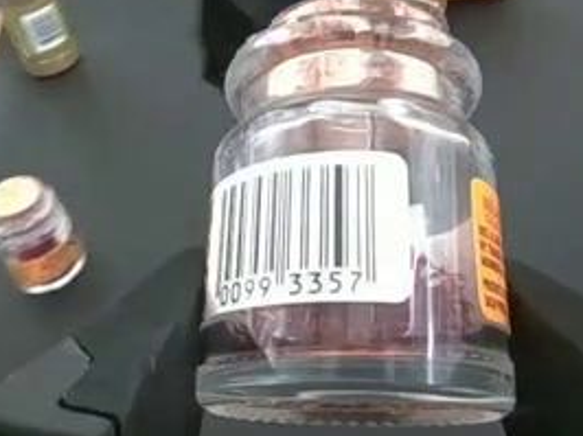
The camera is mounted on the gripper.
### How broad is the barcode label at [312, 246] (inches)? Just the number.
0.7

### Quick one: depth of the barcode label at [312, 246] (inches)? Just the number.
3.2

